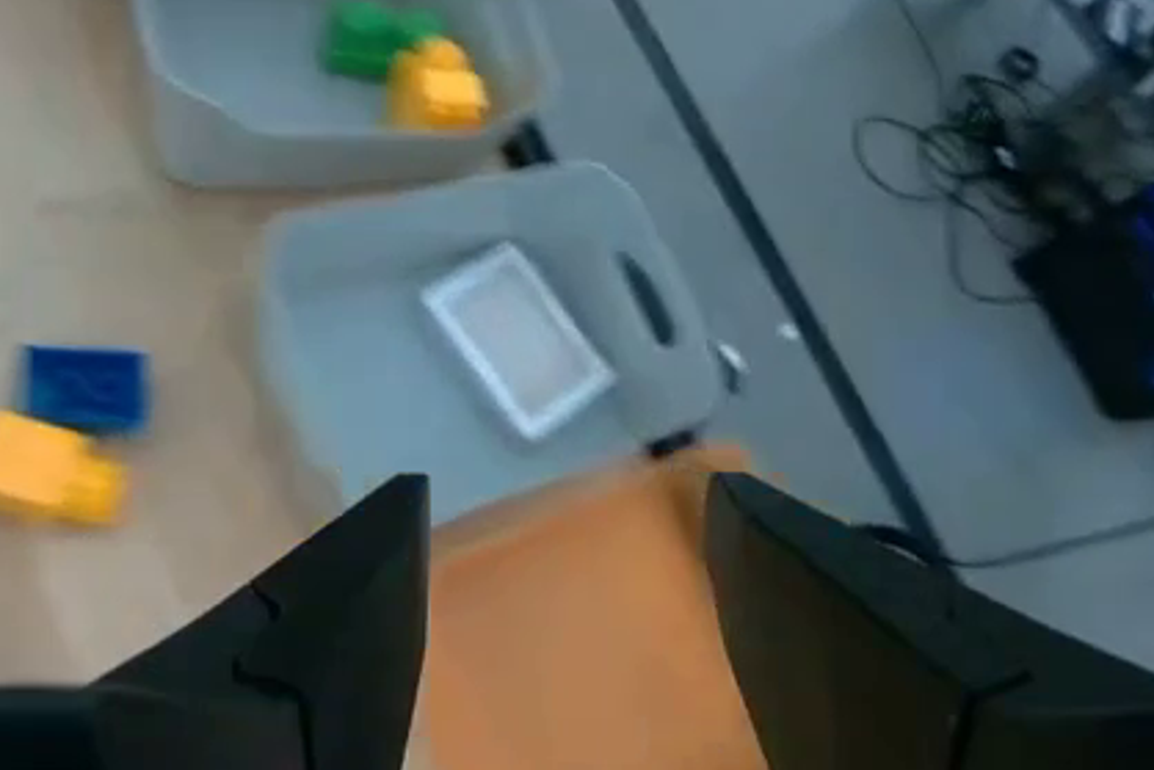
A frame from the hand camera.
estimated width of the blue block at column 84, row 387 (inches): 1.3
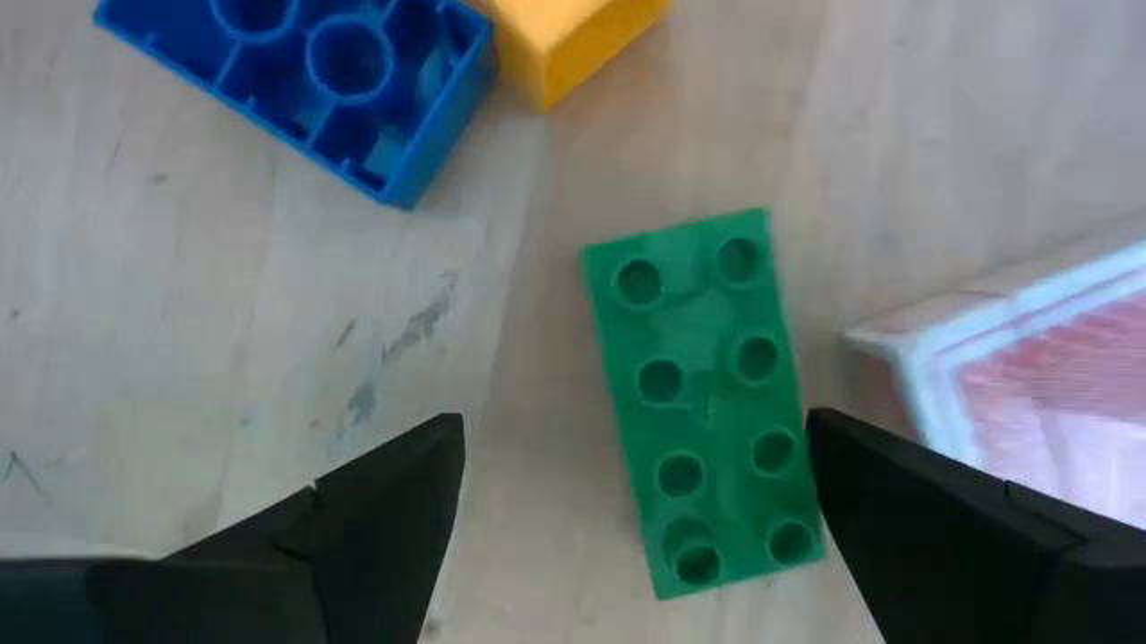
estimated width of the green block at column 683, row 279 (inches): 1.2
